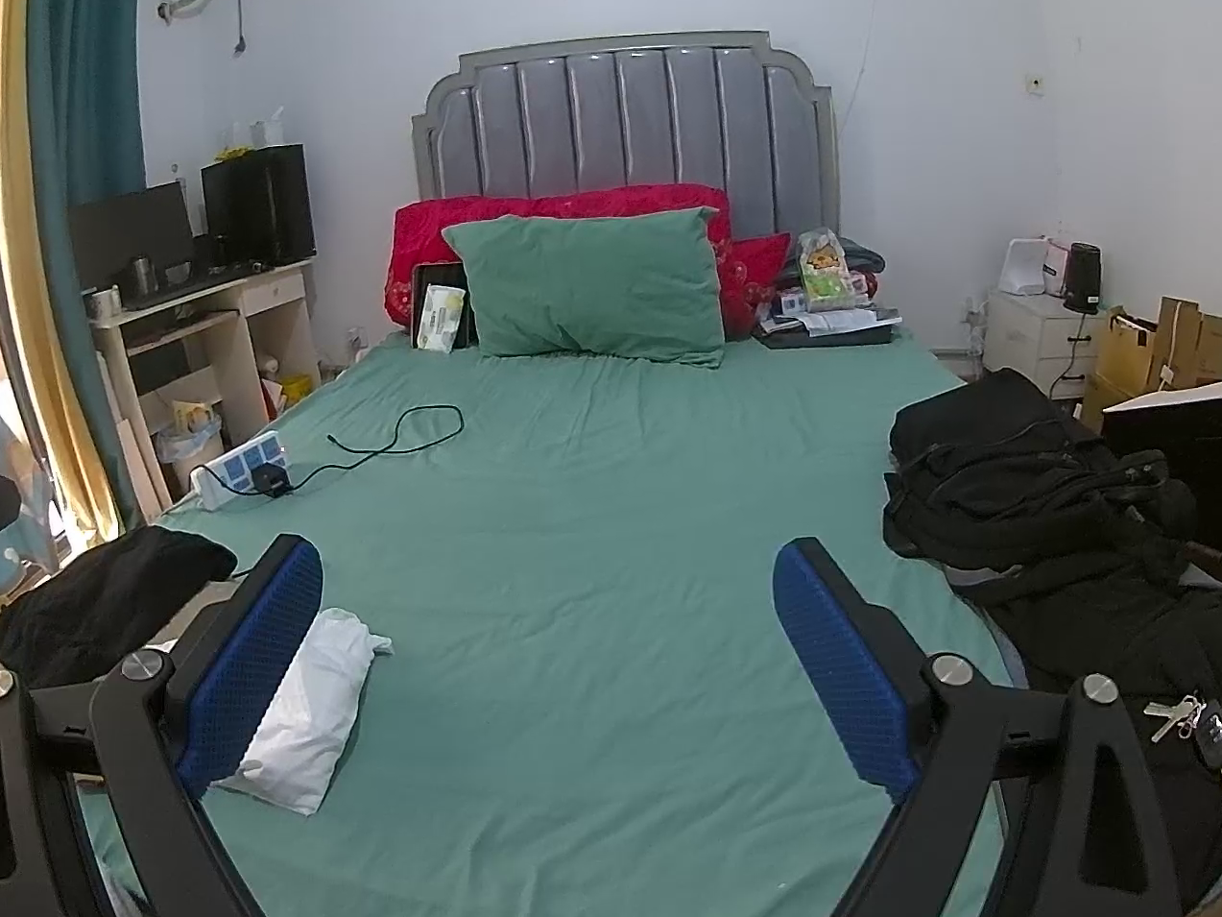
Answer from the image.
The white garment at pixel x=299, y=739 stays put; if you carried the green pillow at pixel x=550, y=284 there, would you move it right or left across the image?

Left.

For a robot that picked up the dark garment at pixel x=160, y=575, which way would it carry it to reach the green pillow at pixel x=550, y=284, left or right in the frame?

Right.

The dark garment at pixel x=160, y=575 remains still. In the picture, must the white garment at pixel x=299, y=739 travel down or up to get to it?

Up.

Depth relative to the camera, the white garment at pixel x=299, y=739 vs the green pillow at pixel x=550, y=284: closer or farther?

Closer.

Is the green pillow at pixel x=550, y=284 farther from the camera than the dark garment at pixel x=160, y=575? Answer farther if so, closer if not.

Farther.

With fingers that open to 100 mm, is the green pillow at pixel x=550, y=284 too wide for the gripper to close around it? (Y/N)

Y.

